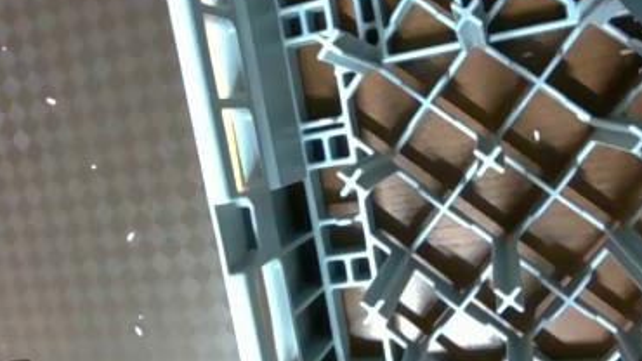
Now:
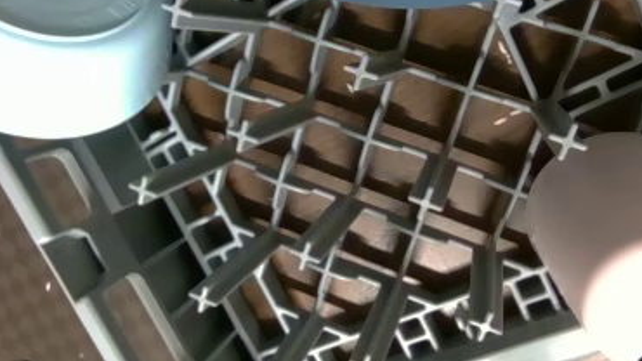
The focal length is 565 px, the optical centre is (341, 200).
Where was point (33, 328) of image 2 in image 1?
[96, 274]
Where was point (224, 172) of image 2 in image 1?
[381, 180]
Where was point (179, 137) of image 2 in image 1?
[345, 131]
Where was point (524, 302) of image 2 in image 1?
out of view
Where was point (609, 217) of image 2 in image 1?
out of view
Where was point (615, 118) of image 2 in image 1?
out of view
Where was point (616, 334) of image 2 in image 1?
out of view
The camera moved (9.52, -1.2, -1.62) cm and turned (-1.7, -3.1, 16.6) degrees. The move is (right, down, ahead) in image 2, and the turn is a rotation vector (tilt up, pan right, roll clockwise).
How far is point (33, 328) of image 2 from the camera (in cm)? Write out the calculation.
Same point in image 1: (96, 274)
Lens distortion: small
Without the rotation = (96, 274) rotated by (1.7, 3.1, -16.6) degrees = (160, 317)
Parallax in x = 160 - 33 = 127 px
Pixels from centre = 160 - 341 = -181 px
Depth = (focal length · move right - pixels from centre · move ahead) / parallax = (565 · 9.52 - (-181) · (-1.62)) / 127 = (5378.8 - 293.22) / 127 = 5085.58 / 127 = 40.0 cm
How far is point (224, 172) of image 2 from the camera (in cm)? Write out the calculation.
Same point in image 1: (381, 180)
Lens distortion: small
Without the rotation = (381, 180) rotated by (1.7, 3.1, -16.6) degrees = (402, 148)
Parallax in x = 402 - 224 = 178 px
Pixels from centre = 402 - 341 = 61 px
Depth = (focal length · move right - pixels from centre · move ahead) / parallax = (565 · 9.52 - 61 · (-1.62)) / 178 = (5378.8 - (-98.82)) / 178 = 5477.62 / 178 = 30.8 cm
